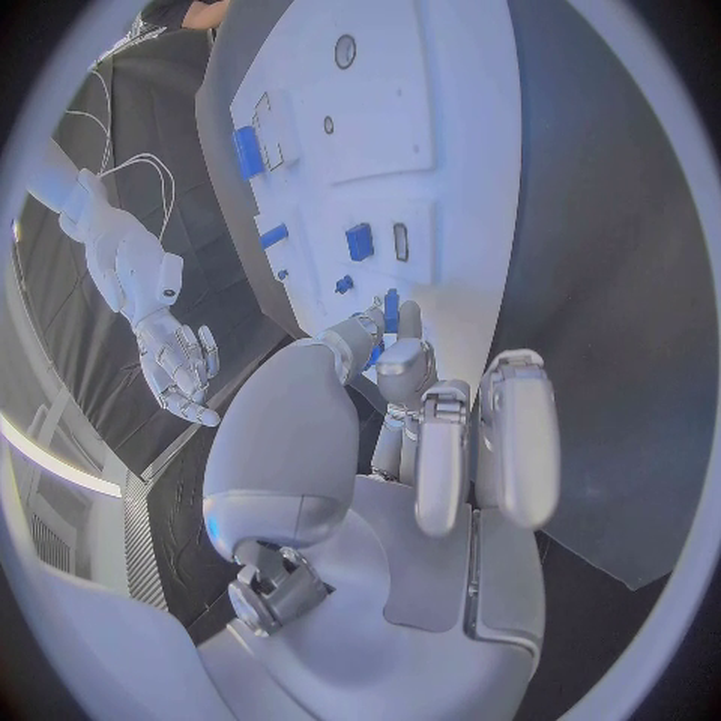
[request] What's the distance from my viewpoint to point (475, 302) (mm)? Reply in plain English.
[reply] The range from the camera to point (475, 302) is 134 millimeters.
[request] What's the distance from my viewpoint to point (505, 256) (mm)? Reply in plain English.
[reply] The range from the camera to point (505, 256) is 102 millimeters.
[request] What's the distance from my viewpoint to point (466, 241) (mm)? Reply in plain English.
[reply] The range from the camera to point (466, 241) is 115 millimeters.
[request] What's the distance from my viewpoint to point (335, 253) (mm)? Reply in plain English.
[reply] The range from the camera to point (335, 253) is 213 millimeters.
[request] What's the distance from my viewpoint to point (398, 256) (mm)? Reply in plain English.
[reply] The range from the camera to point (398, 256) is 153 millimeters.
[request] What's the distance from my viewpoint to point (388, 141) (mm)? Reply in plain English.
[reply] The range from the camera to point (388, 141) is 105 millimeters.
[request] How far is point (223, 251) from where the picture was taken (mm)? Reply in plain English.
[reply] The depth of point (223, 251) is 933 millimeters.
